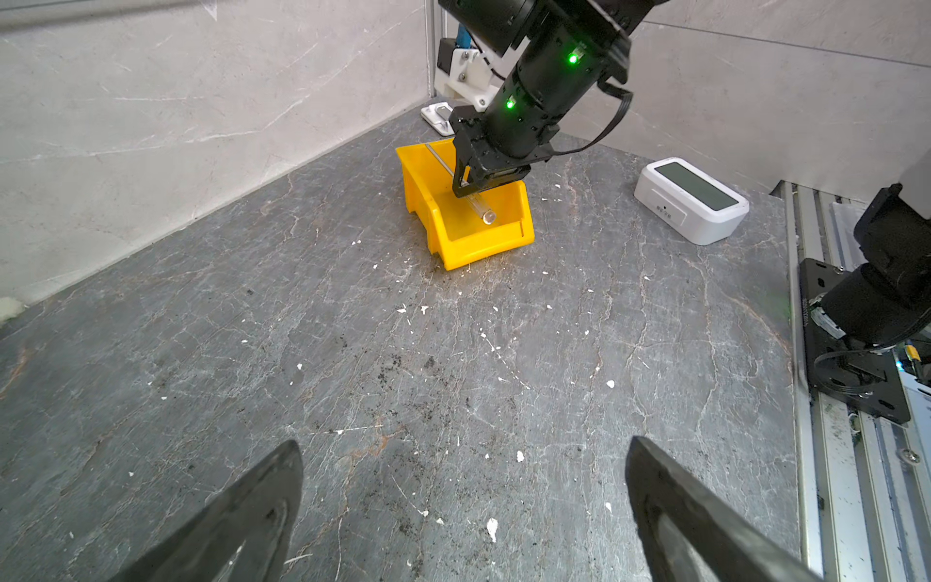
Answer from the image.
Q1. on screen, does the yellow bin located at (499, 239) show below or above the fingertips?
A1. above

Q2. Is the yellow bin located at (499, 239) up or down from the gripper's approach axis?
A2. down

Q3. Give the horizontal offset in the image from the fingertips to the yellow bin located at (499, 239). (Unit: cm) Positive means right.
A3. 4.4

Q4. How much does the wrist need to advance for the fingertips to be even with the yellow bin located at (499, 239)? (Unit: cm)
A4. 32.1

